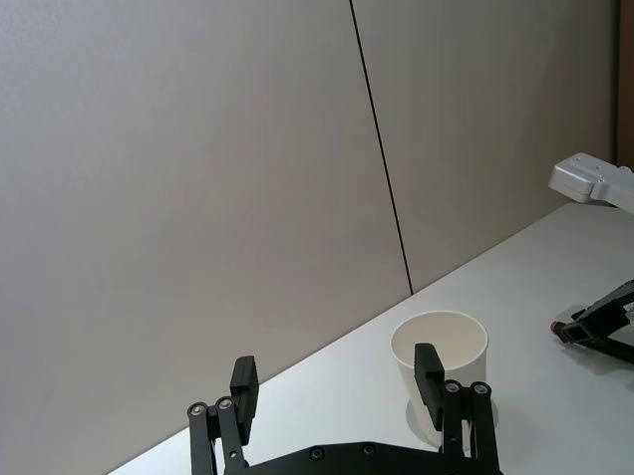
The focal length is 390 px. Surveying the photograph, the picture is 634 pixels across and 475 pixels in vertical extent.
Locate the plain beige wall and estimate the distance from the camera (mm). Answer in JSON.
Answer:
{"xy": [178, 178], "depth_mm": 435}

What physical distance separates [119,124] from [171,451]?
14.73 inches

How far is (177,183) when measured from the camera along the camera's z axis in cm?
43.5

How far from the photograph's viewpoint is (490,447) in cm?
13.9

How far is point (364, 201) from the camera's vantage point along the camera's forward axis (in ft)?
1.824

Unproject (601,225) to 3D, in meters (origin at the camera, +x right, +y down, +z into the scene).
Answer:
(0.504, -0.021, 0.686)

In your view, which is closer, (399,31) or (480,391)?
(480,391)

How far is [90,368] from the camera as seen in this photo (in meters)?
0.429

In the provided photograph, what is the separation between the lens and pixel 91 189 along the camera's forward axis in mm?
397

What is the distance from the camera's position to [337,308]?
22.42 inches

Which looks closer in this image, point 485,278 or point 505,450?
point 505,450

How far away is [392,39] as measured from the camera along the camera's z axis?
52.5 cm

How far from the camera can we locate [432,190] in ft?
2.008

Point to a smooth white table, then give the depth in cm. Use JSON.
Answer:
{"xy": [328, 382], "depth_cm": 50.0}

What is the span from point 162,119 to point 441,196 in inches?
16.59

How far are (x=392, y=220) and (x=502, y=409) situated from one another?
0.285 metres

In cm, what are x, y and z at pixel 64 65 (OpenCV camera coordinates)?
(-23.9, -16.3, 36.6)

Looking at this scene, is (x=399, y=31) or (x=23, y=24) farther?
(x=399, y=31)

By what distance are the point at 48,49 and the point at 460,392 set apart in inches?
17.17
